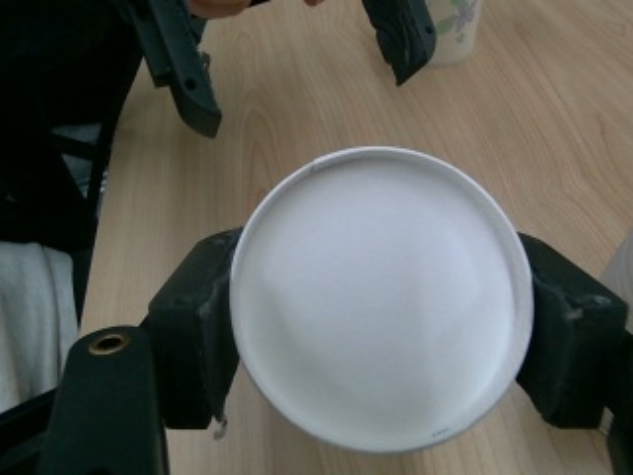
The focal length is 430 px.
<question>How far is the spot at pixel <406, 351> away from the spot at pixel <113, 293>?
[A] 12.0 cm
[B] 5.8 cm
[C] 25.1 cm
[D] 52.3 cm</question>
<answer>[C]</answer>
<question>how far away is the spot at pixel <422, 351> from the camera in this shot
[A] 1.6 cm
[B] 0.7 cm
[C] 7.4 cm
[D] 3.4 cm</question>
<answer>[C]</answer>
<question>What depth does the camera see the spot at pixel <281, 379> at?
[A] 3.0 cm
[B] 4.7 cm
[C] 1.9 cm
[D] 7.5 cm</question>
<answer>[D]</answer>
<question>Which of the spot at pixel <406, 351> or the spot at pixel <131, 226> is the shorter distance from the camera?
[A] the spot at pixel <131, 226>
[B] the spot at pixel <406, 351></question>
<answer>[B]</answer>
